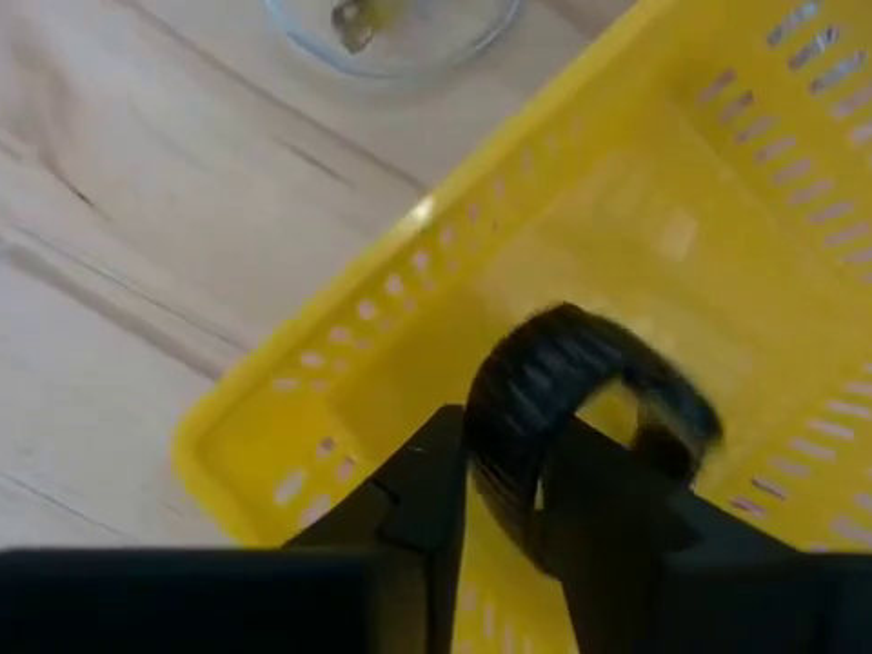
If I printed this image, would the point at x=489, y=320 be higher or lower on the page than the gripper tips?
higher
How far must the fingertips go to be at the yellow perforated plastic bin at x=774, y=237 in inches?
4.1
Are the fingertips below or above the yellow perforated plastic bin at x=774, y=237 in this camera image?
below
